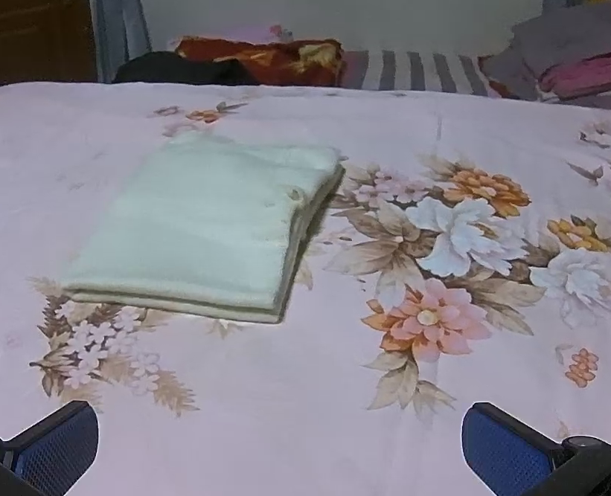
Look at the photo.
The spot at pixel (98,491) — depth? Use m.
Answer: 0.281 metres
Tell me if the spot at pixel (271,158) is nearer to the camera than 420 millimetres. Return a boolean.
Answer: false
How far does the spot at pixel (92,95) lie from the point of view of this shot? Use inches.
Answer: 34.4 inches
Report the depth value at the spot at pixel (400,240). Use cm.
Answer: 49.9 centimetres
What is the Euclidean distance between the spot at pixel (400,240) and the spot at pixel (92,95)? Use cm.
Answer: 63.6 centimetres
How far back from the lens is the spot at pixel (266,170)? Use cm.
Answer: 53.4 centimetres
